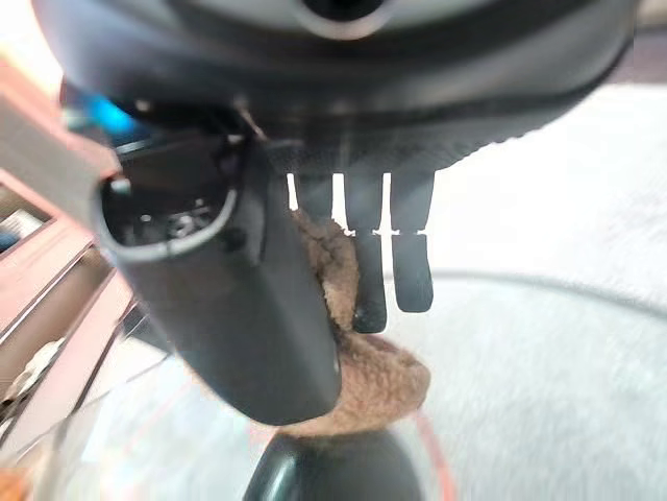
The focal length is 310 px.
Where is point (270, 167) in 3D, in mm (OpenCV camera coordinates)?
(-13, -19, 65)

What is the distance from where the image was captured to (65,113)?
0.05 m

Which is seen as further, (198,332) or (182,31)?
(198,332)

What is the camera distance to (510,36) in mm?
43

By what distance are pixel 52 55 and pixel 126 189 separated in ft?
0.07

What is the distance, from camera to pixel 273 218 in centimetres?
6.3

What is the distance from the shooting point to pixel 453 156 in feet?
0.23

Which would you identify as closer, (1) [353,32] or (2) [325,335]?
(1) [353,32]

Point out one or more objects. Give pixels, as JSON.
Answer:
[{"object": "brown cloth", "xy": [366, 381]}]

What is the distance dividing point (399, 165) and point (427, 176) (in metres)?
0.02

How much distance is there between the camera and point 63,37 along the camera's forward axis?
4.3 centimetres

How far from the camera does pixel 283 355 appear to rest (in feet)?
0.24

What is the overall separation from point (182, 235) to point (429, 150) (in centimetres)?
5.2

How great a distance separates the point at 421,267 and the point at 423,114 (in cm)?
6.9

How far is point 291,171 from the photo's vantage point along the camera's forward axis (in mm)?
76

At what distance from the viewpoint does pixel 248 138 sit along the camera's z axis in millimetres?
60

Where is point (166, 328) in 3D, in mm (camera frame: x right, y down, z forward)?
(-34, 14, 64)

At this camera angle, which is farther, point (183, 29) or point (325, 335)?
point (325, 335)
